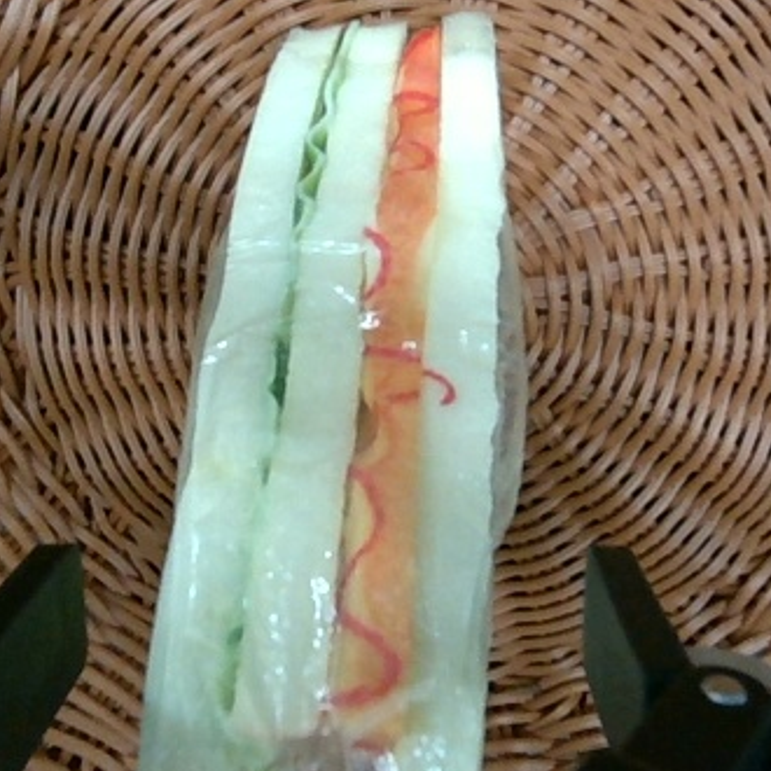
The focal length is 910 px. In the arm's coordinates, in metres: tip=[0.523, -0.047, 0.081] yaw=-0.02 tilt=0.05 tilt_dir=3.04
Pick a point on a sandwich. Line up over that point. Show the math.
Sandwich: pixel (358, 452)
Going straight down, the gripper lands at: (340, 566)
Offset right in the picture: about 0.005 m
Offset up in the picture: about 0.028 m
Picture right, in the arm's axes = (cos(yaw), sin(yaw)) = (cos(-0.02), sin(-0.02)) = (1.000, -0.020)
Picture up, in the arm's axes = (-sin(yaw), cos(yaw)) = (0.020, 1.000)
Move = offset right * picture right + offset up * picture up = 0.005 * (1.000, -0.020) + 0.028 * (0.020, 1.000) = (0.006, 0.028) m
Goal = tip + move = (0.523, -0.047) + (0.006, 0.028) = (0.529, -0.019) m
Distance to move = sqrt(0.006^2 + 0.028^2) = 0.029 m
Lined up to begin with (within 0.02 m)? 0.029 >= 0.02, so no
